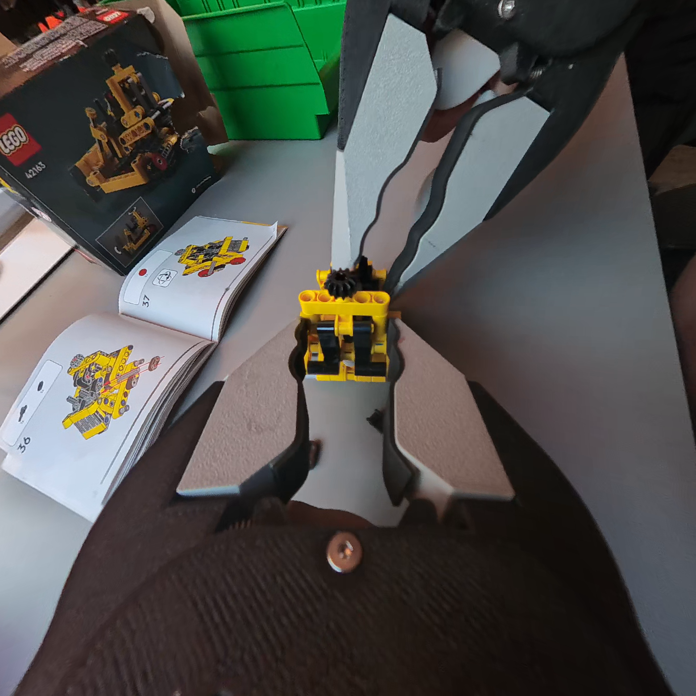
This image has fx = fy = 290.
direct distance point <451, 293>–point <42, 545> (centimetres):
28.3
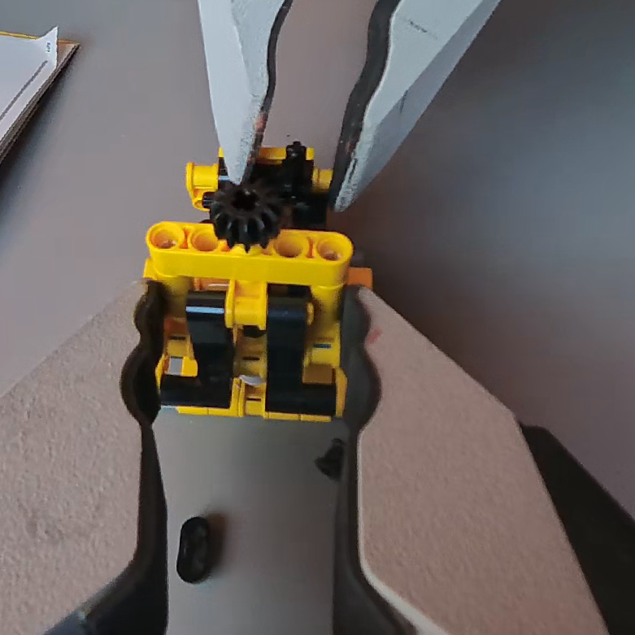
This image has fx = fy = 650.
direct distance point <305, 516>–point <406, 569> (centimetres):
9.4
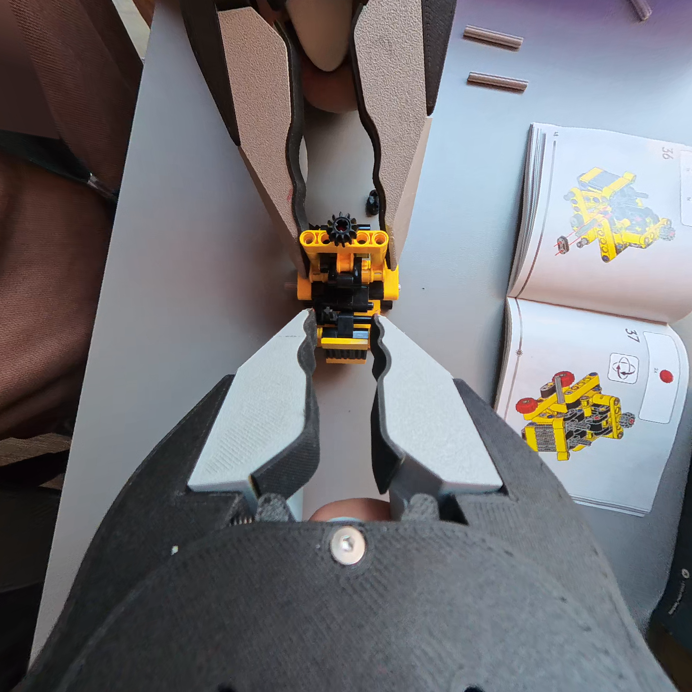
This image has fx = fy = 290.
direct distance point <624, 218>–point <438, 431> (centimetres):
19.4
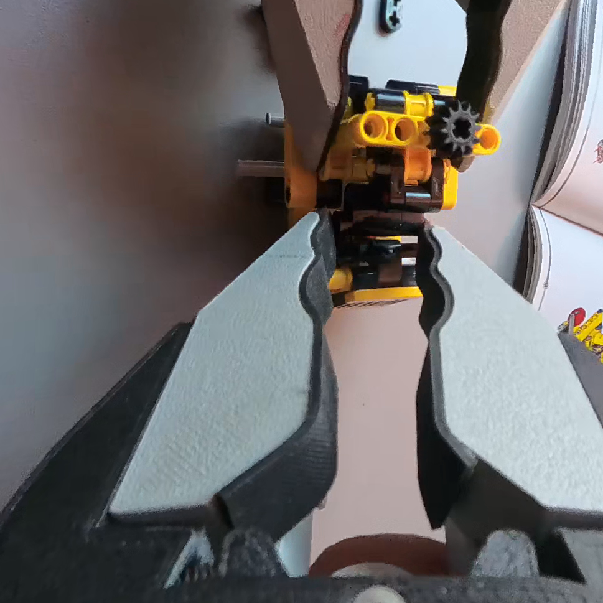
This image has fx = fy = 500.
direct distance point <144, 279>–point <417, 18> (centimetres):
14.1
